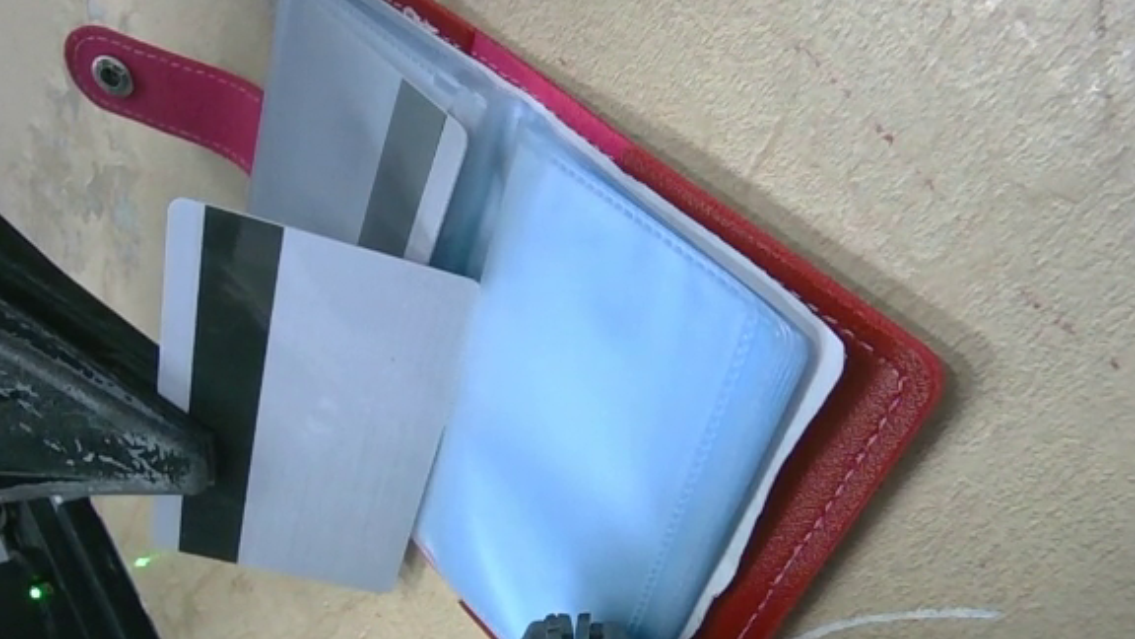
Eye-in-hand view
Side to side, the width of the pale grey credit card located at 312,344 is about fifty-three millimetres.
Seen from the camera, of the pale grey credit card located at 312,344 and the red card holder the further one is the red card holder.
